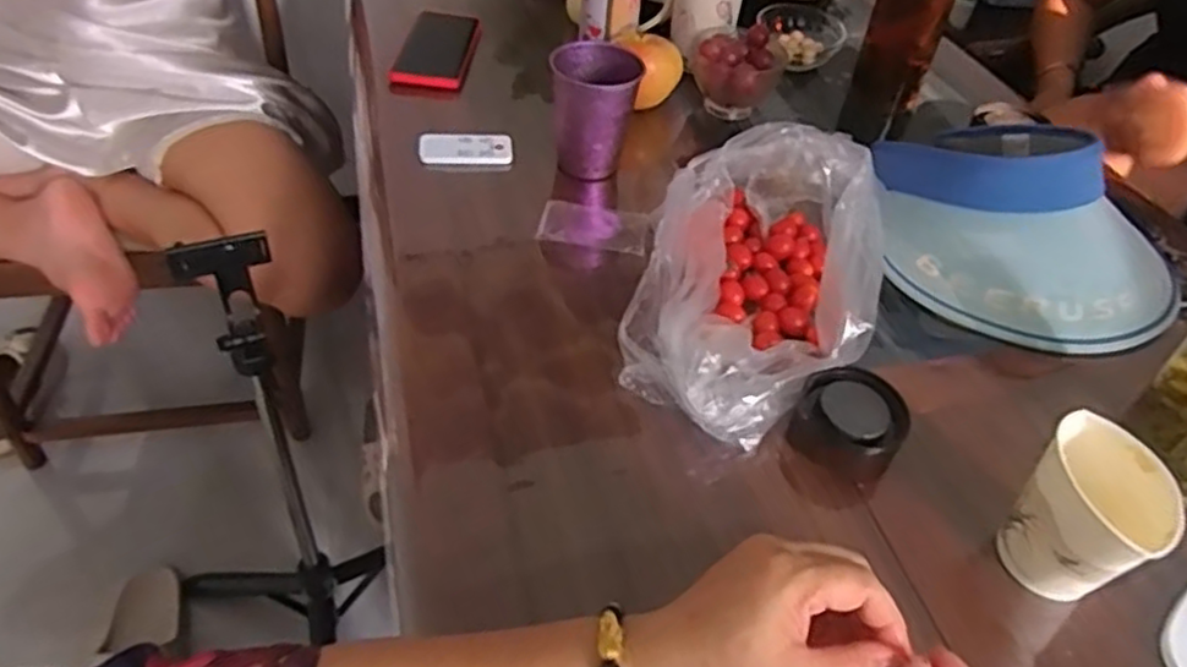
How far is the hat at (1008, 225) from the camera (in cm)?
68.0
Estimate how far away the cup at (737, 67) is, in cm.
85.7
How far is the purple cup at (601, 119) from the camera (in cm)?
73.2
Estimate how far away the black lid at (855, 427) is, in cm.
53.1
